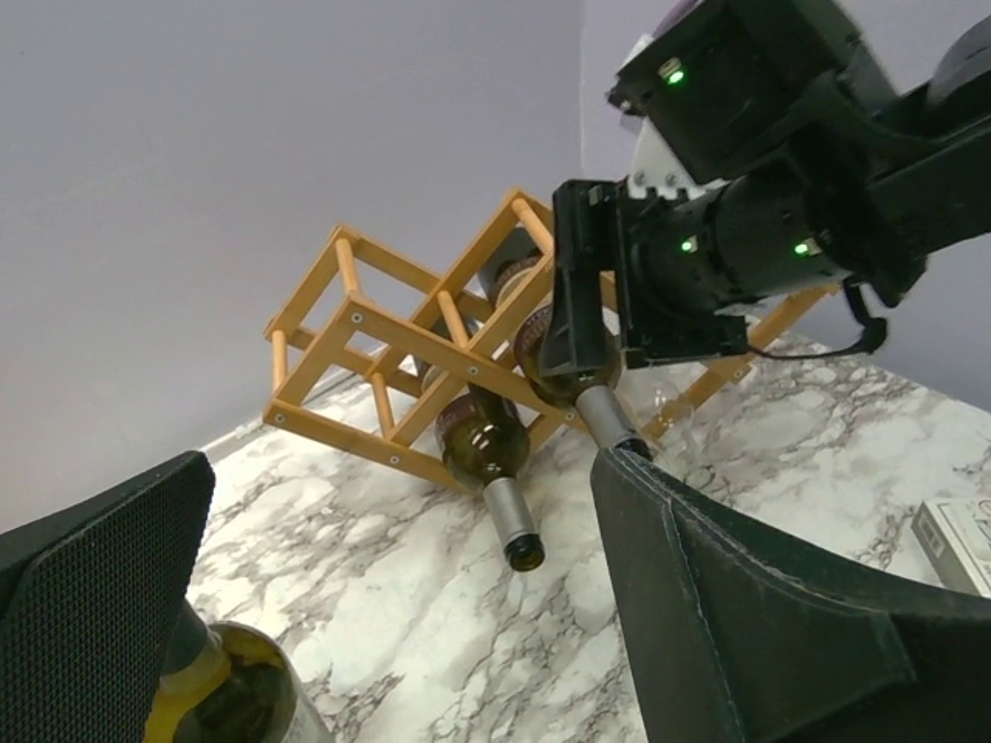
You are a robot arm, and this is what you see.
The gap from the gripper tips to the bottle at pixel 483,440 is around 386 millimeters.
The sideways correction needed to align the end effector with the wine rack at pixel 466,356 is 34 millimeters right.
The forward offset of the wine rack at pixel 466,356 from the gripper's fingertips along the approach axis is 252 millimeters.
